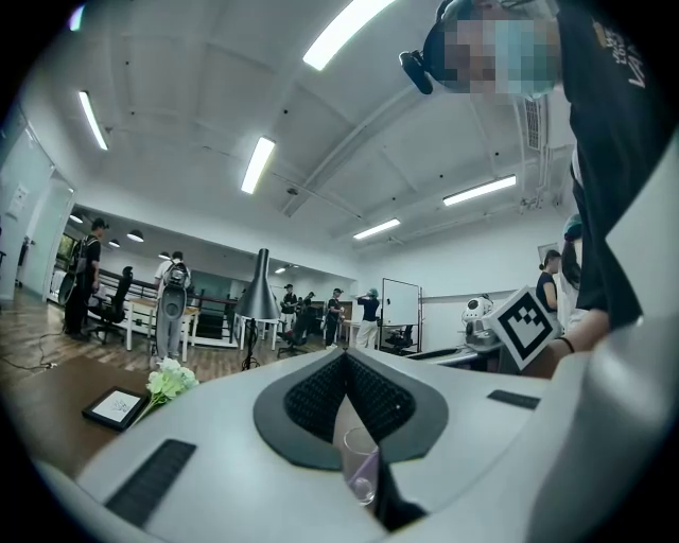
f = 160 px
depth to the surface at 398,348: 3.44 m
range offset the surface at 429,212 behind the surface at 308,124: 1.33 m
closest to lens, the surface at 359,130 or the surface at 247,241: The surface at 359,130
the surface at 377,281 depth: 4.71 m
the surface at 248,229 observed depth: 3.39 m
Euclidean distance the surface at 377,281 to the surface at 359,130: 3.77 m
